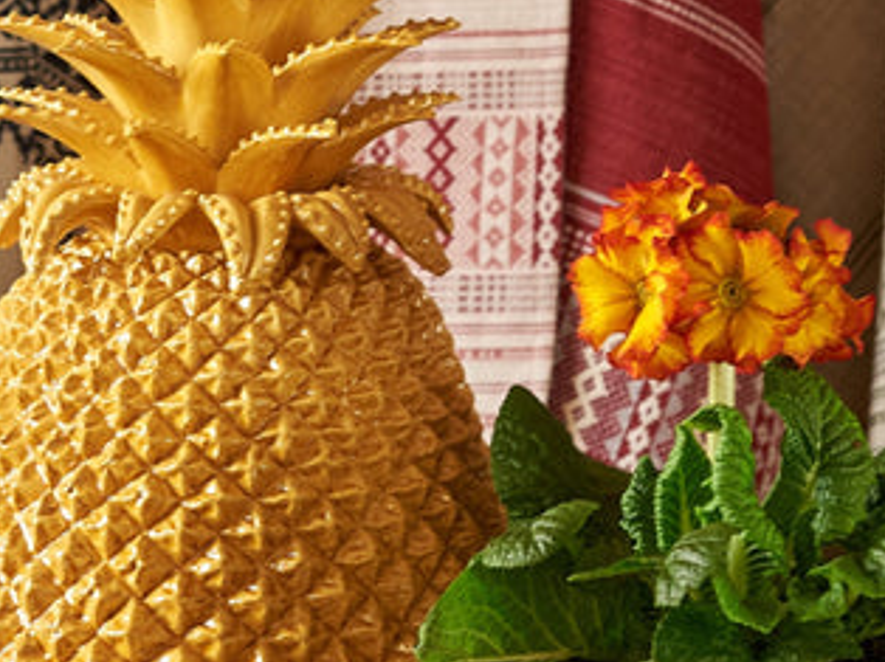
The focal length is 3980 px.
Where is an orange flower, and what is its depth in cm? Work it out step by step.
Position in the image: (714, 280)
Edge pixels: (576, 266), (872, 305)
Size in pixels = sqrt((872 - 576)**2 + (305 - 266)**2) = 299 px
Physical size ~ 9.6 cm
Depth = focal length * physical size / size in pixels = 3980 * 9.6 / 299 = 127.8 cm
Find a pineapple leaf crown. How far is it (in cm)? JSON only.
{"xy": [229, 26], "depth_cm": 131.3}
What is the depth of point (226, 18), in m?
1.310
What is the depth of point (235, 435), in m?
1.291
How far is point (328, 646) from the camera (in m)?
1.292
